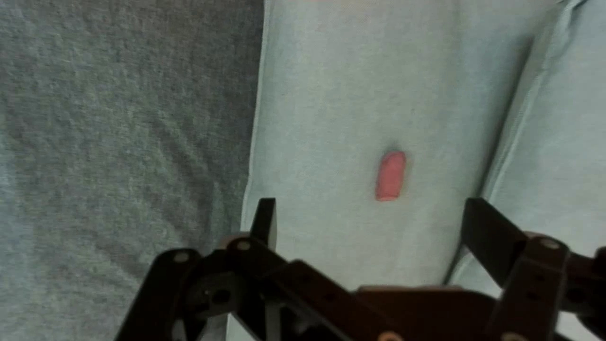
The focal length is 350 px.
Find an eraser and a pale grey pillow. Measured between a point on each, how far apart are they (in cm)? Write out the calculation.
Eraser: pixel (391, 175), depth ≈ 35.8 cm
Pale grey pillow: pixel (322, 104), depth ≈ 33.2 cm
Difference in the image plane ≈ 10.0 cm
Depth difference = 35.8 - 33.2 = 2.6 cm
Total distance = √(difference in the image plane² + depth difference²) = √(10.0² + 2.6²) = 10.3 cm
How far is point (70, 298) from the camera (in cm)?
64.1
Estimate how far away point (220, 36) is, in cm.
44.8
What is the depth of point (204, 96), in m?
0.49
